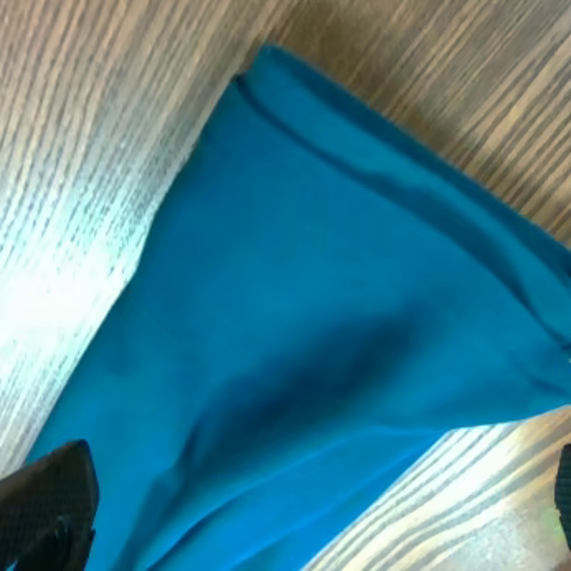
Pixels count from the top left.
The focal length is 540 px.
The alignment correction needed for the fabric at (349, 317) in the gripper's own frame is 0.4 cm to the right and 3.6 cm down.
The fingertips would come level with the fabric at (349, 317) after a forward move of 11.9 cm.
